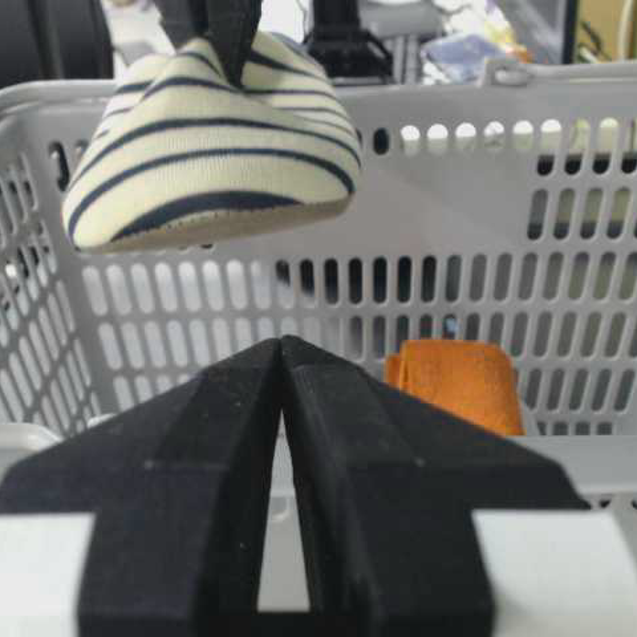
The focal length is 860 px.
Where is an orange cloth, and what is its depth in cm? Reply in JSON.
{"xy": [467, 392], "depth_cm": 41.7}
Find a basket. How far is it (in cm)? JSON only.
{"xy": [69, 335], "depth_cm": 46.9}
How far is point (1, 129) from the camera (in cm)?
39.8
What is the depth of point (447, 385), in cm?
41.9
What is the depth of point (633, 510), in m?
0.240
